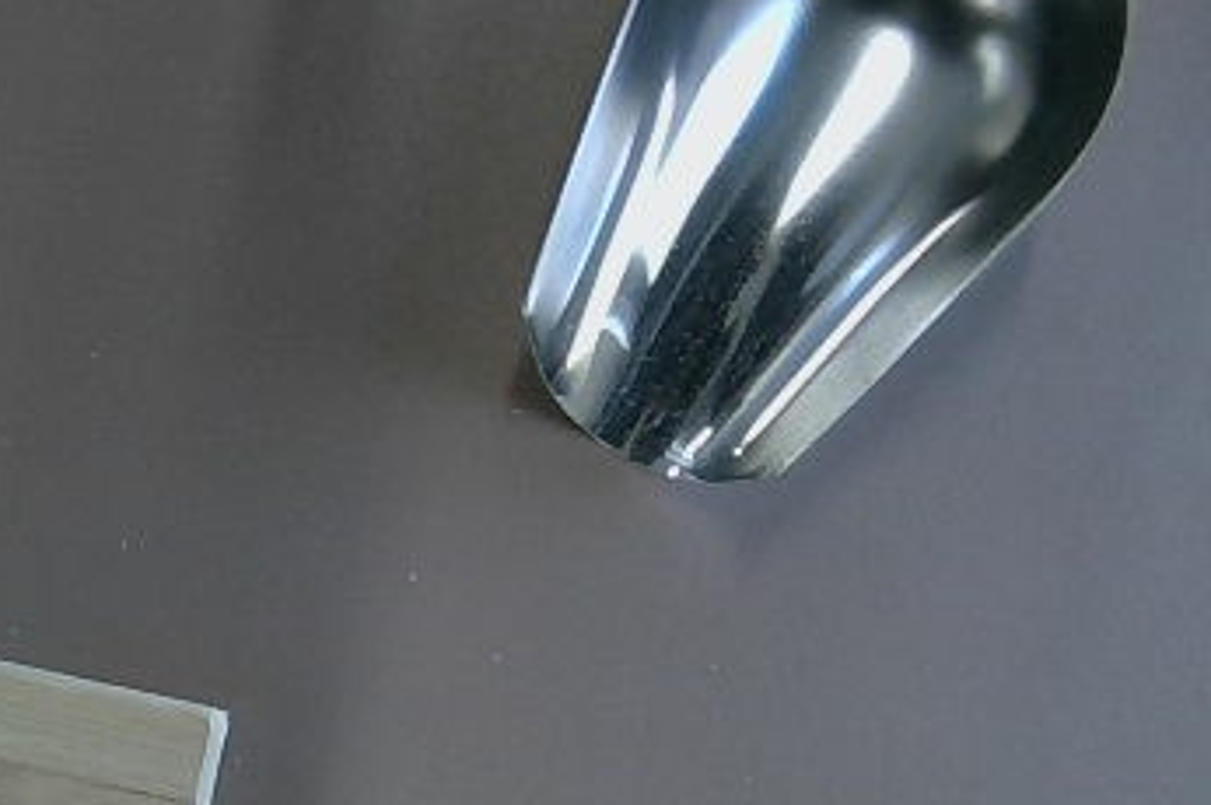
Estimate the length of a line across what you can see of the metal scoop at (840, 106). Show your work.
Physical size ≈ 9.4 cm
Edge pixels: (631, 11), (1045, 199)
Size in pixels = √((1045 − 631)² + (199 − 11)²) = 455 px
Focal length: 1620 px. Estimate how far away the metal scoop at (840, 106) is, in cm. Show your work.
Distance = focal length × physical size / size in pixels = 1620 × 9.4 / 455 = 33.5 cm
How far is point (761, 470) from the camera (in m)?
0.352
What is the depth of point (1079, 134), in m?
0.329
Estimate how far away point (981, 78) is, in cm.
34.1
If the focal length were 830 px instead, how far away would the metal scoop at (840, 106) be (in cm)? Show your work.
Distance = focal length × physical size / size in pixels = 830 × 9.4 / 455 = 17.1 cm
